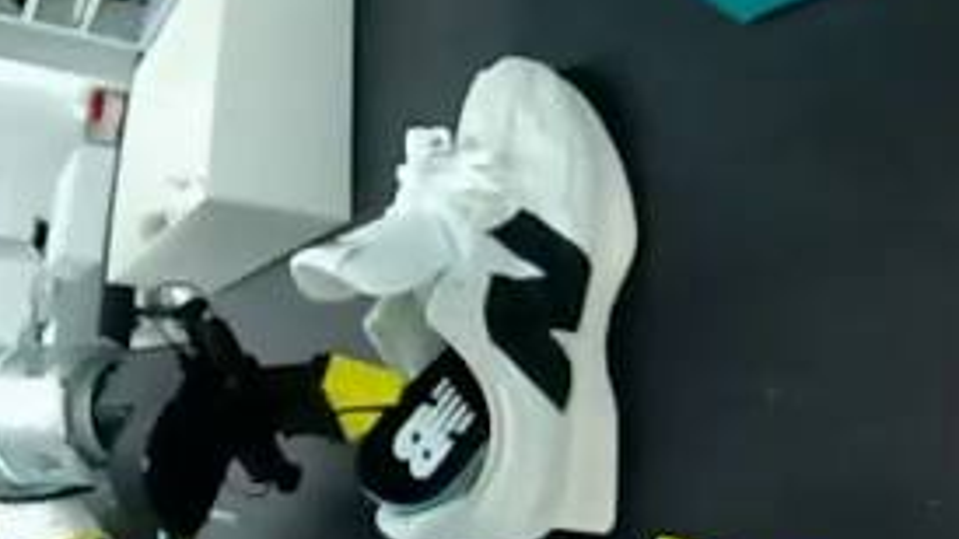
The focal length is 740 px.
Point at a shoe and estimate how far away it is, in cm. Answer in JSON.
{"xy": [502, 250], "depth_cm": 38.0}
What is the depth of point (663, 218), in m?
0.379
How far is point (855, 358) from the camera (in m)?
0.275
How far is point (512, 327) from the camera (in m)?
0.367
